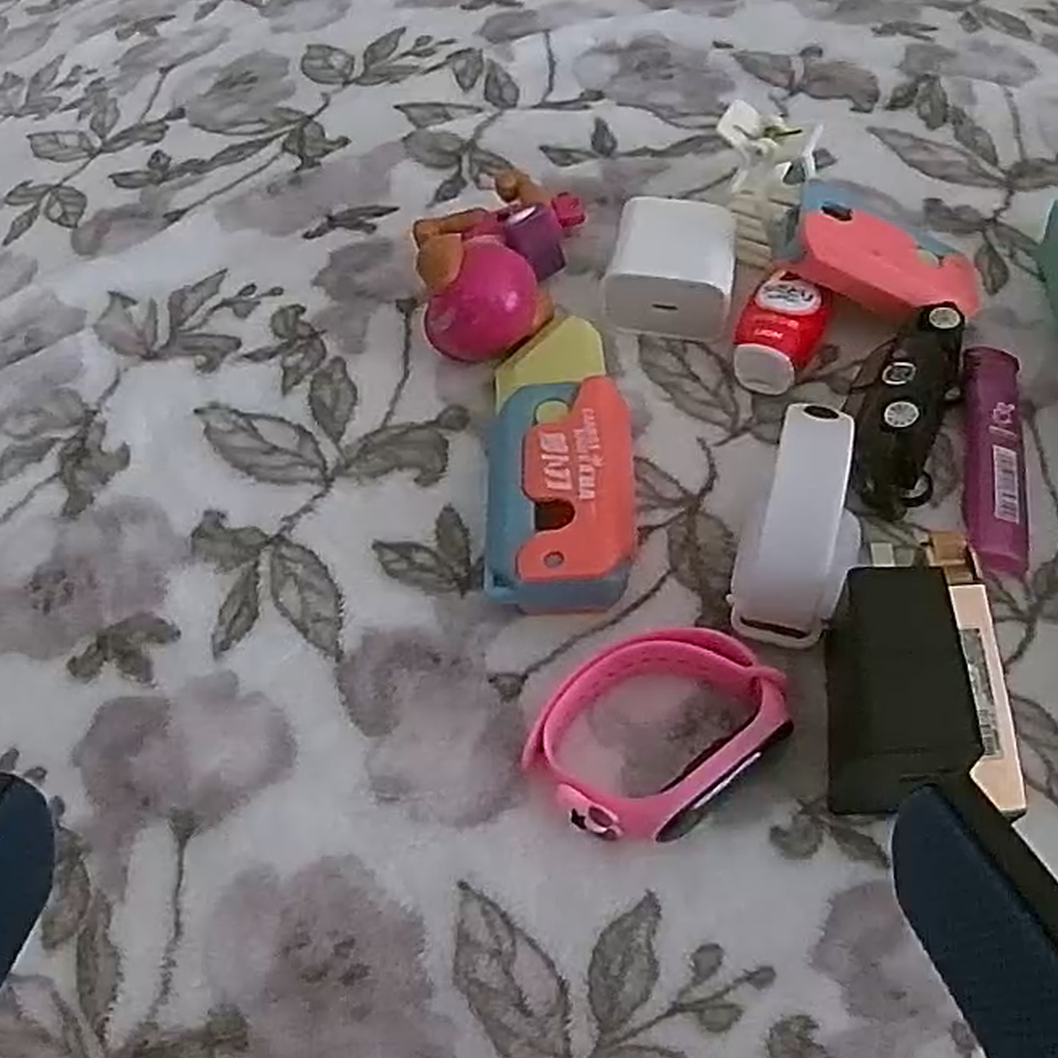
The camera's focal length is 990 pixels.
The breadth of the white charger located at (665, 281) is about 4cm.
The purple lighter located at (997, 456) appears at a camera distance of 27cm.
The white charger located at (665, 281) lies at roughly 31cm from the camera.
